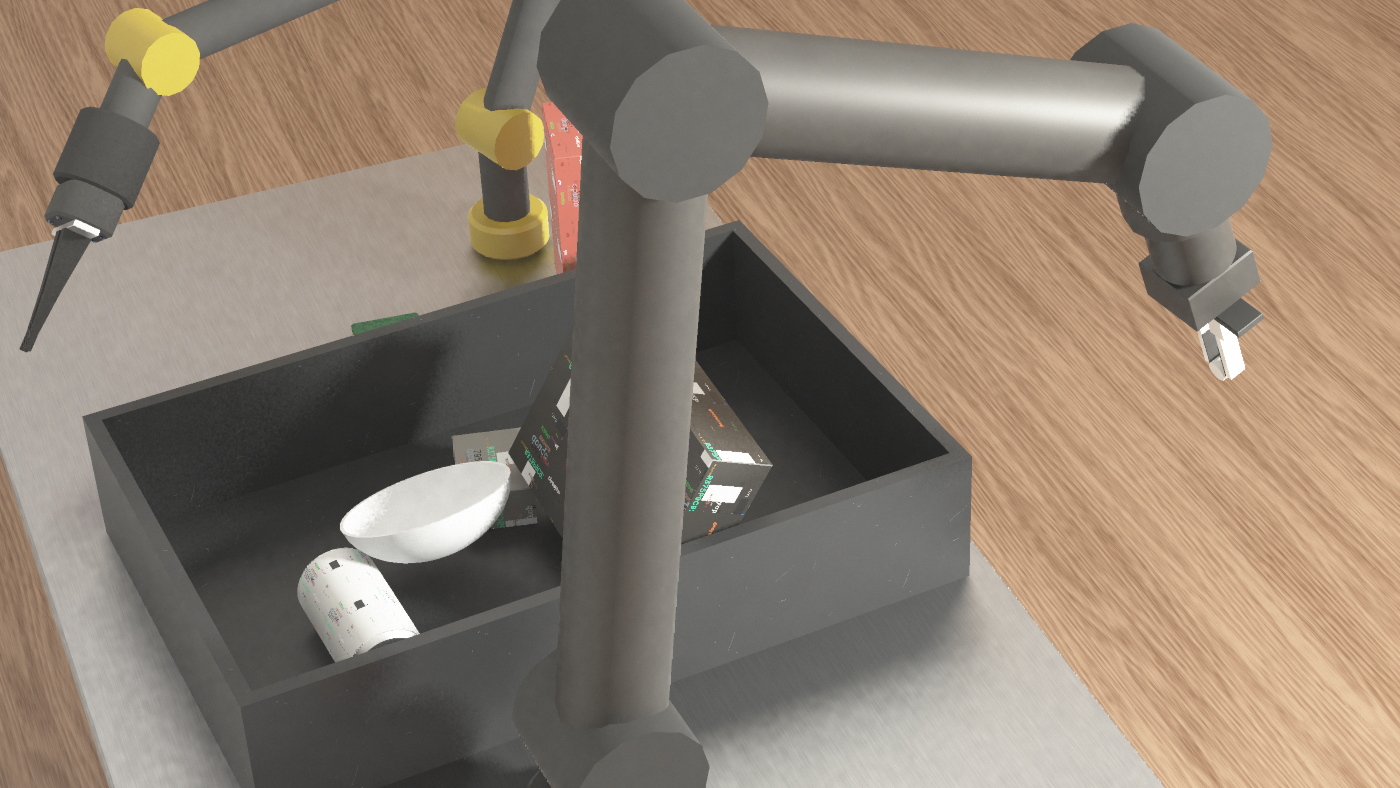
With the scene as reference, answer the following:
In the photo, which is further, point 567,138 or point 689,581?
point 567,138

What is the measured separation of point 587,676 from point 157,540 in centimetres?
42.0

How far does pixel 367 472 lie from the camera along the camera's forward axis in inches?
93.32

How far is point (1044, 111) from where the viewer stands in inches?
69.25

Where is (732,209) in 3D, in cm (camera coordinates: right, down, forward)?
(4.6, -25.9, 388.7)

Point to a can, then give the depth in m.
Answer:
(351, 604), 2.126 m

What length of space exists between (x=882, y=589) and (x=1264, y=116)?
55.9 centimetres

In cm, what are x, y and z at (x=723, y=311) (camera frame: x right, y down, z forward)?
(2.1, -7.4, 248.7)

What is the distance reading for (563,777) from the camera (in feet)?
6.252

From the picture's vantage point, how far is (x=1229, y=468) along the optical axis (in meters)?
3.360

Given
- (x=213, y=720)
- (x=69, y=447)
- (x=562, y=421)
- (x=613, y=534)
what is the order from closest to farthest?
1. (x=613, y=534)
2. (x=213, y=720)
3. (x=562, y=421)
4. (x=69, y=447)

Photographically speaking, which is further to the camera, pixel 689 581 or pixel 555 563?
pixel 555 563

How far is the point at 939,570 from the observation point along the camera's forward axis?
2212 millimetres

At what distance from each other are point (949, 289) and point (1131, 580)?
639 mm

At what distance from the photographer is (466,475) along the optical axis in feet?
7.420

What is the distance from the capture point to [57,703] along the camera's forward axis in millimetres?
3095

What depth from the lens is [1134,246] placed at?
3769 millimetres

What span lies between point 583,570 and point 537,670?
15.0 cm
